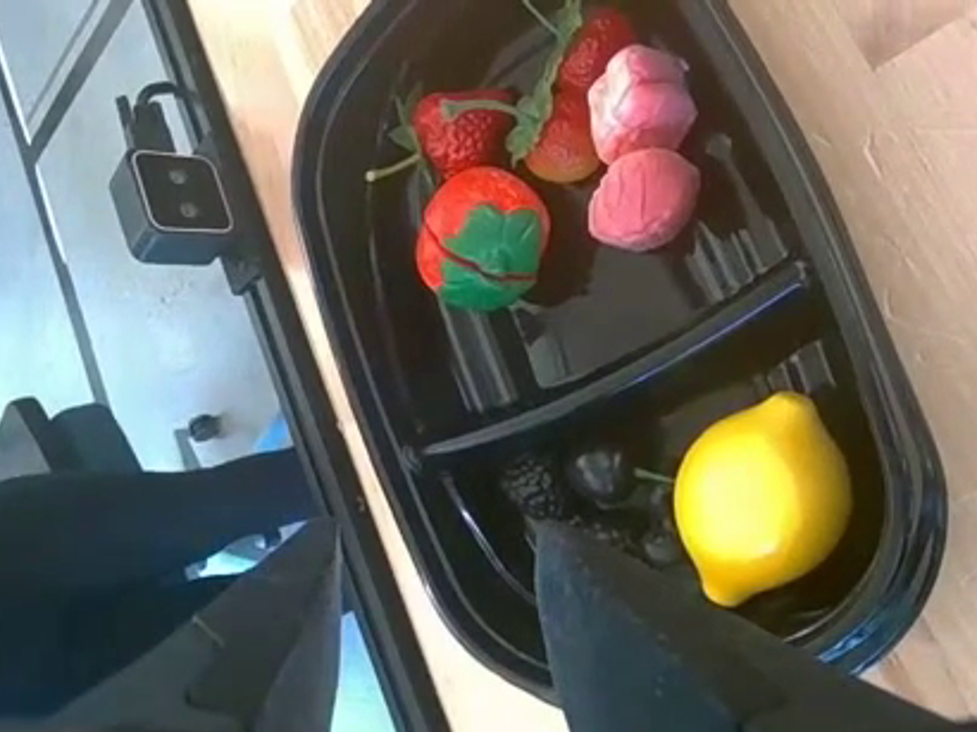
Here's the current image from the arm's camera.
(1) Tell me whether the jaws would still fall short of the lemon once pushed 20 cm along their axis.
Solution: no
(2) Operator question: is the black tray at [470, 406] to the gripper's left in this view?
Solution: no
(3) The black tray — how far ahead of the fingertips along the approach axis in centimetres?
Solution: 17.6
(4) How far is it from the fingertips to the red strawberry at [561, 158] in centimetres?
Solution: 17.8
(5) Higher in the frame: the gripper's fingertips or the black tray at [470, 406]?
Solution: the black tray at [470, 406]
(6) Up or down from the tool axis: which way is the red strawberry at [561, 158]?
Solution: up
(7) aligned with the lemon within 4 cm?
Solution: no
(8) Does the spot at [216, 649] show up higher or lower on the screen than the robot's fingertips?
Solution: lower
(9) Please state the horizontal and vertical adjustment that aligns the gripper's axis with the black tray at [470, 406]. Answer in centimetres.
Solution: 2.2 right, then 3.7 down
